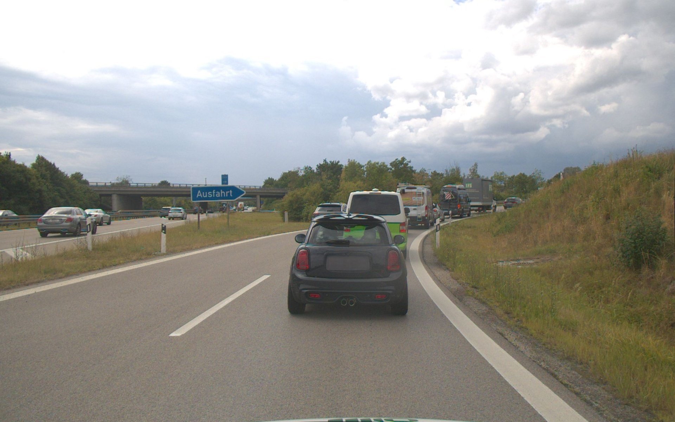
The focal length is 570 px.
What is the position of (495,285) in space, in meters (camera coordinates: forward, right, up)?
(10.56, 2.84, -1.39)

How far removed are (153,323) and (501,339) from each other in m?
4.46

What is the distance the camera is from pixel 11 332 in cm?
694

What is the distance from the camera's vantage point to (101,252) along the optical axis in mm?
17890

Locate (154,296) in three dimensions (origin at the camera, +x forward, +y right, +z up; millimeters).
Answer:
(9683, -3211, -1442)

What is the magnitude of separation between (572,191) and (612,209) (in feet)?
24.6

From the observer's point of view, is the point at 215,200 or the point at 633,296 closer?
the point at 633,296

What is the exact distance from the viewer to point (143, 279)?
1182cm

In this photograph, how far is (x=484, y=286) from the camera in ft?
37.0

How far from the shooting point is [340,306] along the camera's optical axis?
8112 mm

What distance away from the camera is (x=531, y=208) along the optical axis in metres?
29.5

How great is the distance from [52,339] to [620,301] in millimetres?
9395

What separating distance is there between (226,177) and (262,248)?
691 inches

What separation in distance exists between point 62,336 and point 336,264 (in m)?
3.50

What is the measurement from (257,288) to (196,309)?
2337 mm

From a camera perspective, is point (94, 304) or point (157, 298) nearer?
point (94, 304)

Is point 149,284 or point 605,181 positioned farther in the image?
point 605,181

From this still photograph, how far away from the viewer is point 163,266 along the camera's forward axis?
14200 mm

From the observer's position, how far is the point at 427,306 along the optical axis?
8962 mm

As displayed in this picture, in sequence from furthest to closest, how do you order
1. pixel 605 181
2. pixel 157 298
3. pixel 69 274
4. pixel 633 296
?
pixel 605 181 > pixel 69 274 > pixel 633 296 > pixel 157 298

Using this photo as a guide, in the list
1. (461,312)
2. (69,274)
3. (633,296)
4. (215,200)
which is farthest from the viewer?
(215,200)

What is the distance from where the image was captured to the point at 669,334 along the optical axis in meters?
8.22

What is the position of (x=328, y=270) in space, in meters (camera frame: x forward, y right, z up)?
(7.98, -0.21, -0.85)
